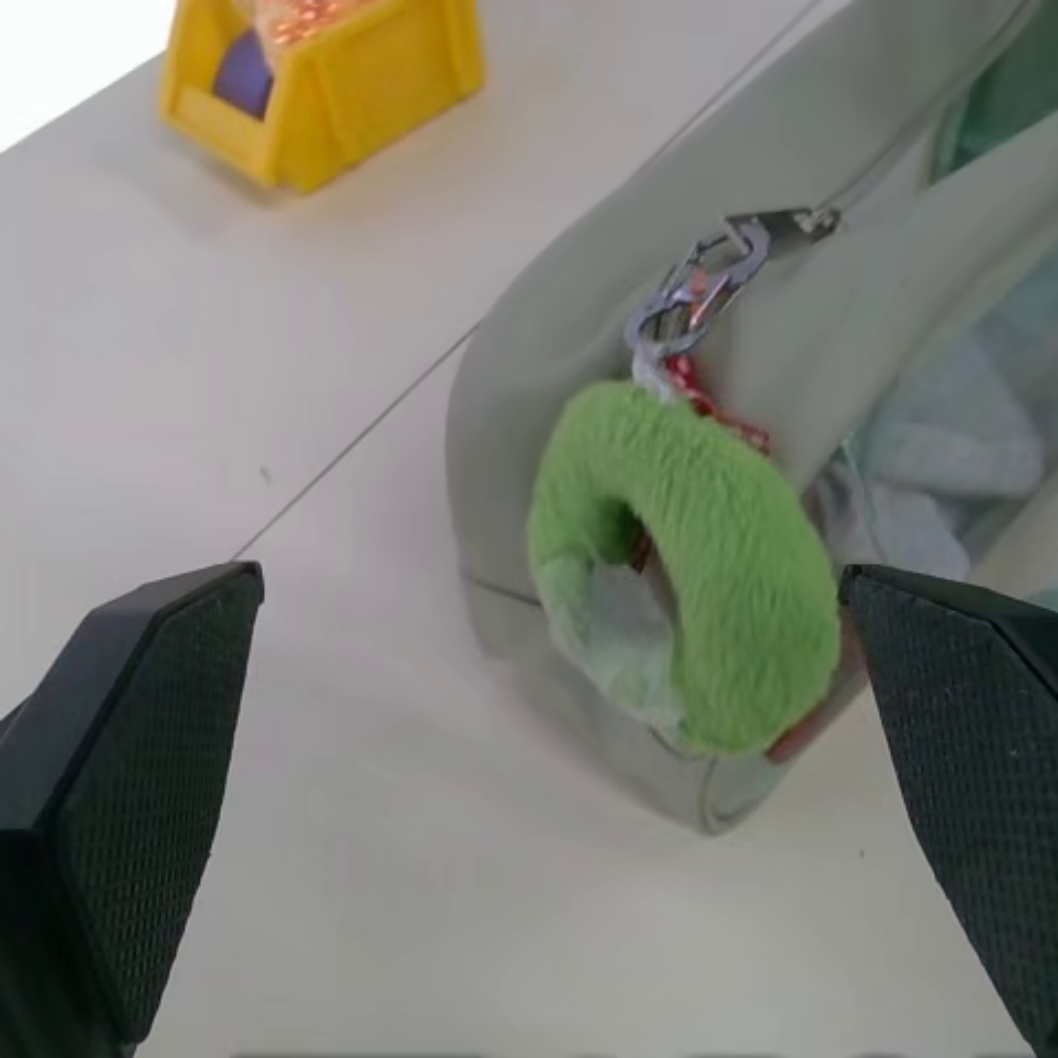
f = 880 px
For my lab report, what is the width of the small lime-green fuzzy plush keychain at pixel 724,666? A rough figure will do.
=> 7 cm.
